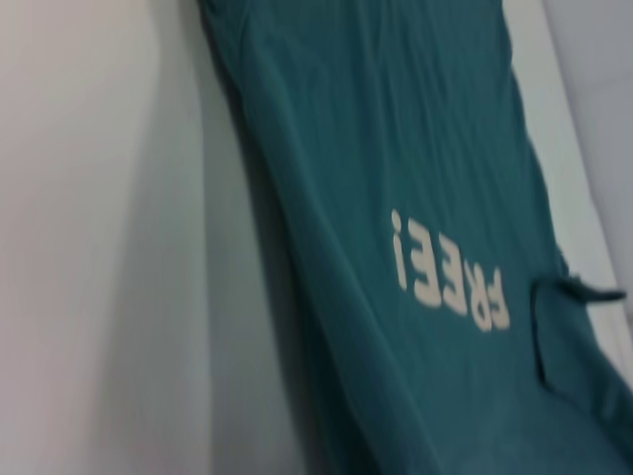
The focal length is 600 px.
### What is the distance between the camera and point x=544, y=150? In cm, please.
73.4 cm.

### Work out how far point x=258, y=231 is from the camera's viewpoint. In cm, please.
25.8 cm.

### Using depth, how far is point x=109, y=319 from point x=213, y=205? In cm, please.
6.9 cm.

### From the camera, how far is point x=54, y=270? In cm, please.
17.9 cm.

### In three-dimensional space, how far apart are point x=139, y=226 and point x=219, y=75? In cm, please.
9.2 cm.

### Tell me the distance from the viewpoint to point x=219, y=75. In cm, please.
26.8 cm.

